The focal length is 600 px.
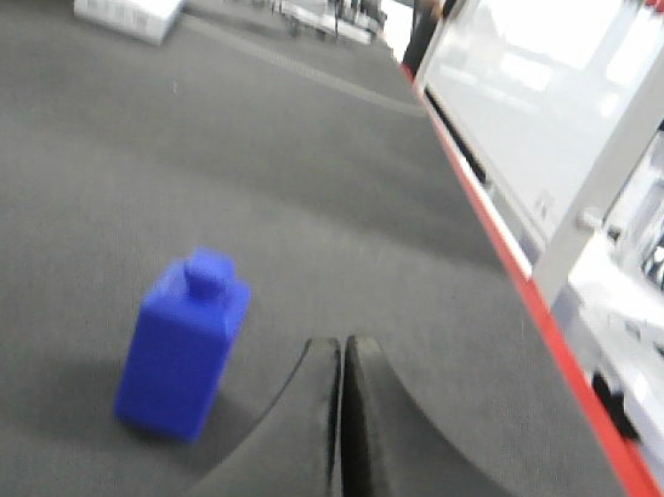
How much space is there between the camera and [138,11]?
0.985 meters

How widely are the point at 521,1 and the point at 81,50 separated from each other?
2.662ft

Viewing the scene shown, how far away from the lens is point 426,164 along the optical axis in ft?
3.181

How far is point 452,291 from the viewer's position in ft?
1.938

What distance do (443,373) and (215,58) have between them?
2.640ft

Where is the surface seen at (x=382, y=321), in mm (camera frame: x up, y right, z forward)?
(-60, 42, 490)

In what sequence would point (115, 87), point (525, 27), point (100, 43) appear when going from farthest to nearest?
point (525, 27) > point (100, 43) > point (115, 87)

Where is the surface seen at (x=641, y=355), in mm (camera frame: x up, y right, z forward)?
(-233, 671, 1307)

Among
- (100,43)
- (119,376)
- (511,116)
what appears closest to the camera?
(119,376)

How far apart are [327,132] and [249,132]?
16.8cm

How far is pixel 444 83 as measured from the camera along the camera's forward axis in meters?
1.495

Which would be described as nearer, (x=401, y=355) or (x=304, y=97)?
(x=401, y=355)

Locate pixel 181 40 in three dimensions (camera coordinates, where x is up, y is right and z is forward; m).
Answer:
(0.376, -0.271, 1.087)

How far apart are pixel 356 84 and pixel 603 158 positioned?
78.6 cm

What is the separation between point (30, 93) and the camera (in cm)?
63.2

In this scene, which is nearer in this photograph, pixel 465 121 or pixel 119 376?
pixel 119 376

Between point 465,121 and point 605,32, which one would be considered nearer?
point 605,32

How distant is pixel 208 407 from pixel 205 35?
40.90 inches

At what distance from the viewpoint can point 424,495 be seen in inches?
2.78

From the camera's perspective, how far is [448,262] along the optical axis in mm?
650

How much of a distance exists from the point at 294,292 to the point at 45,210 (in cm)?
19.5

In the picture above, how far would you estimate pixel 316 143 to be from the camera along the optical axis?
0.851 meters

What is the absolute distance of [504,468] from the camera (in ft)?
1.272
